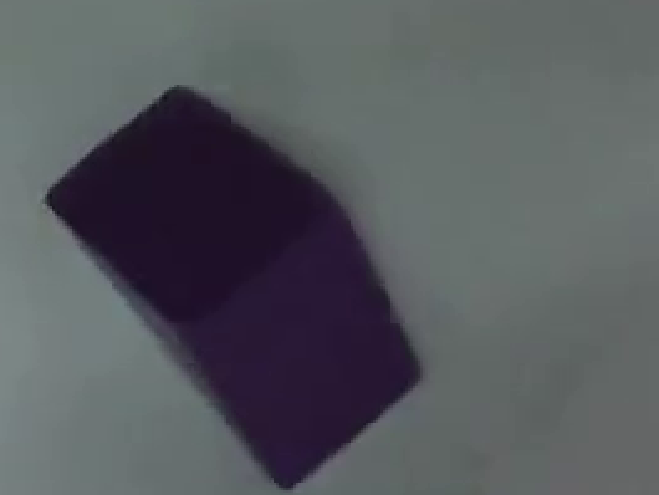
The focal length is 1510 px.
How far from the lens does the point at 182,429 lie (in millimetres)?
225

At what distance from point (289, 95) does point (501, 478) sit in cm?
6.8

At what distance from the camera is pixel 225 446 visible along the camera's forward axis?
0.227m

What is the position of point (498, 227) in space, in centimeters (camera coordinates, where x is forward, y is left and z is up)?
(24.3, -2.6, 0.3)

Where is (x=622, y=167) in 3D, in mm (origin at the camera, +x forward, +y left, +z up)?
(250, -46, 12)

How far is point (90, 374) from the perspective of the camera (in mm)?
223

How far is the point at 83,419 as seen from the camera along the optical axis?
0.222 m

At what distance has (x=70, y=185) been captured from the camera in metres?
0.226

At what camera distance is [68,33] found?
0.766 ft

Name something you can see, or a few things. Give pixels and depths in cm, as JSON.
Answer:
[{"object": "block", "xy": [230, 287], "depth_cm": 21.6}]

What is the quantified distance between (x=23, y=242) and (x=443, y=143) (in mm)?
68

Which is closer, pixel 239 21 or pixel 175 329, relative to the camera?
pixel 175 329

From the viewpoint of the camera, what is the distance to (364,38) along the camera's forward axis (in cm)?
24.4

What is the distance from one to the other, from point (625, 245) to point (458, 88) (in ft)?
0.118

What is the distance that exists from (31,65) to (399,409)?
0.254 ft

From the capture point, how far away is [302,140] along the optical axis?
23.9cm

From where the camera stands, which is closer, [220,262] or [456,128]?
[220,262]
